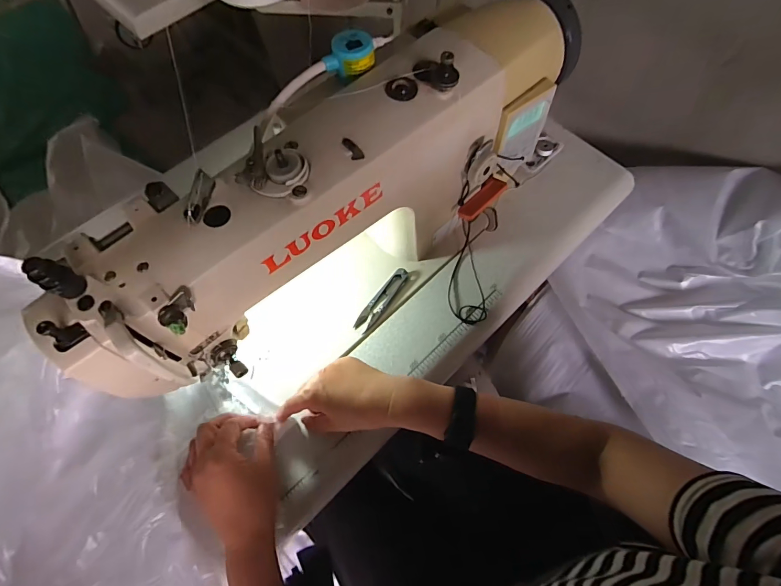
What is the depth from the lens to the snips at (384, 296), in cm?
50.5
